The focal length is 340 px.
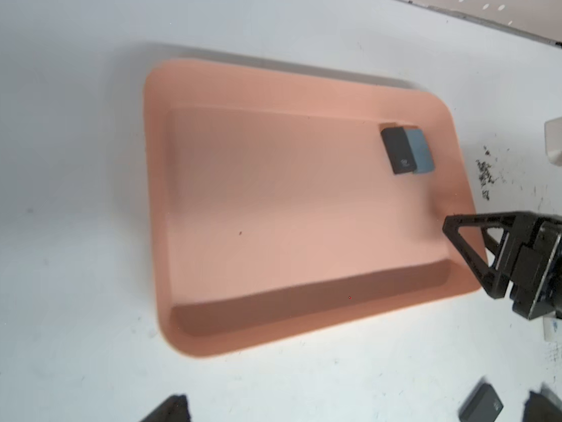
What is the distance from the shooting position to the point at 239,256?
0.875 feet

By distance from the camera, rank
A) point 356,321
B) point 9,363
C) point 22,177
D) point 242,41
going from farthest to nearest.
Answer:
1. point 242,41
2. point 356,321
3. point 22,177
4. point 9,363

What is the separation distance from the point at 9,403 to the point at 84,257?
79 millimetres

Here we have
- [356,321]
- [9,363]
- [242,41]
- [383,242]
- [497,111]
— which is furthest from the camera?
[497,111]

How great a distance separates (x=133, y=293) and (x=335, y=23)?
305 mm

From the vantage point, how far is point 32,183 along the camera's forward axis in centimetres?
25.1

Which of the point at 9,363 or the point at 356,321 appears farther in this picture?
the point at 356,321

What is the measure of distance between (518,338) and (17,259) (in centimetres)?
42.5

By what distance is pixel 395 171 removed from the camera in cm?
32.2

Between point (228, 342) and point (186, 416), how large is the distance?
5.66 inches

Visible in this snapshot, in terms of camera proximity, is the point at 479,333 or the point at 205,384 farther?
the point at 479,333

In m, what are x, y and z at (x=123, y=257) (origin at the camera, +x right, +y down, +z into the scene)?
(-0.100, 0.029, 0.251)

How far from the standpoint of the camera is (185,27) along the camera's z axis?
1.021ft

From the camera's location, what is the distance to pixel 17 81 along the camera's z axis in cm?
26.6

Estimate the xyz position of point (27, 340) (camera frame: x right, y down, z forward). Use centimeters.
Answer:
(-14.0, 7.0, 22.8)

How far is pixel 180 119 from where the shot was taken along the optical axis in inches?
11.24

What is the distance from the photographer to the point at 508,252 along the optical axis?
221 mm

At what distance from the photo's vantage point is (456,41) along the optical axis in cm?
41.6

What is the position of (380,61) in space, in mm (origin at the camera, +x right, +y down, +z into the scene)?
(113, -156, 367)

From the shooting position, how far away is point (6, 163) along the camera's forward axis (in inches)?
9.88

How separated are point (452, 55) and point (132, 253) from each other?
1.356 feet

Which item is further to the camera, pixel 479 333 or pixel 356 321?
pixel 479 333

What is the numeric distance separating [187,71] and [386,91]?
16.7cm
